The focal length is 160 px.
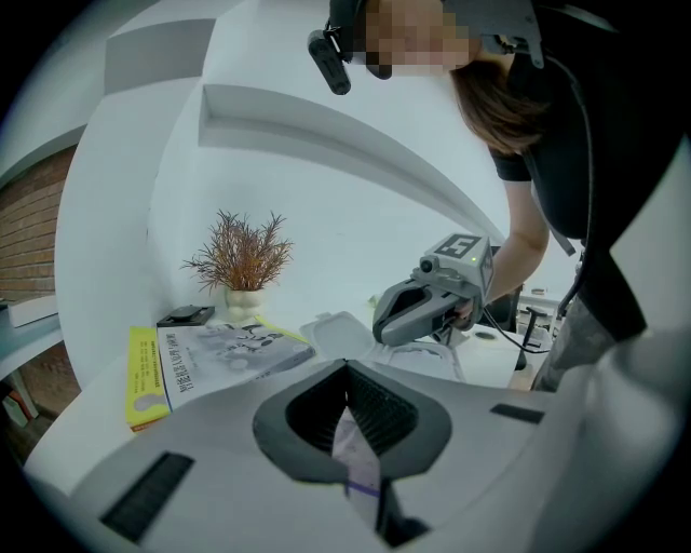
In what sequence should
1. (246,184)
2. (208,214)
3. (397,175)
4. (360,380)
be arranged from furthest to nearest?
(397,175)
(246,184)
(208,214)
(360,380)

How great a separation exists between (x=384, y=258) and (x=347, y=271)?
0.230m

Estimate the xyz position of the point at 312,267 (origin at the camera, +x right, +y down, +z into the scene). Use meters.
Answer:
(-0.124, -0.042, 0.621)

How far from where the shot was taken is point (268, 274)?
0.385 meters

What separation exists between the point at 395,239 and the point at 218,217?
2.587ft

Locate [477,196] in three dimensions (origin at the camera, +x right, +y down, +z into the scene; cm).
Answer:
(111.2, -68.7, 105.1)

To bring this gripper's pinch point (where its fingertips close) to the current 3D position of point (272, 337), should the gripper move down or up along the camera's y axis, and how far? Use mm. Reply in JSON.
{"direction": "down", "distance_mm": 53}

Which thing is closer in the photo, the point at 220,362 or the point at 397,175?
the point at 220,362

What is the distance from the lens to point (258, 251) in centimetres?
34.5

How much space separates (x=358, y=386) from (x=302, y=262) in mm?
551

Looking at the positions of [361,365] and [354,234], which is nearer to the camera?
[361,365]

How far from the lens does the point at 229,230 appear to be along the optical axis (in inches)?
11.50

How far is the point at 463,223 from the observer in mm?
1254

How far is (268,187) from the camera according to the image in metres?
0.503

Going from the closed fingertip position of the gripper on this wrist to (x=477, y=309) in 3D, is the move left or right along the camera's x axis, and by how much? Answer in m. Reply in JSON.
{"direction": "right", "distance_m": 0.157}

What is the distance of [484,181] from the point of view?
1133 mm

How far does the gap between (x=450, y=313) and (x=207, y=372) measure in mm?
312

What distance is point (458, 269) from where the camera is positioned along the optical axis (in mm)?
179

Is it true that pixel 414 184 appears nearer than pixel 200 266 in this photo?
No

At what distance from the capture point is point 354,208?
689mm

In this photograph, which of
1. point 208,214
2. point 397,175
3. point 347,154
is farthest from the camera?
point 397,175

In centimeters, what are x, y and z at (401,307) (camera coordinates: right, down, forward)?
(7.6, 3.9, 21.1)

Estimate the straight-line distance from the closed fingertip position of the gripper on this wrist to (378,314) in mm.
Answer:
79

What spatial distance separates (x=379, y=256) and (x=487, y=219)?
144.5 cm

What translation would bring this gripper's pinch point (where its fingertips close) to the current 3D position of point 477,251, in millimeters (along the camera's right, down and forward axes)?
(155, -87, 56)

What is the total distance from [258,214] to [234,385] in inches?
20.55

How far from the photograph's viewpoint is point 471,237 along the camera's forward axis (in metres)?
0.192
